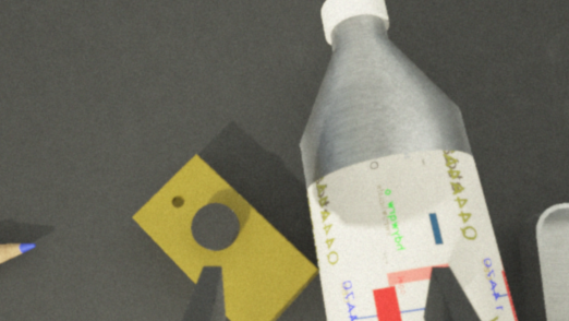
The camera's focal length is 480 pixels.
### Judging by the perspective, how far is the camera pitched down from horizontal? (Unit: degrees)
71 degrees.

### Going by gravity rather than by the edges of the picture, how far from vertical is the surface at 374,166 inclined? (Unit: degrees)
76 degrees.

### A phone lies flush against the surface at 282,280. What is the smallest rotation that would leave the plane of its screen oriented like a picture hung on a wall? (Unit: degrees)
90 degrees.

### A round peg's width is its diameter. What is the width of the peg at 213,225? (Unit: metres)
0.02 meters.

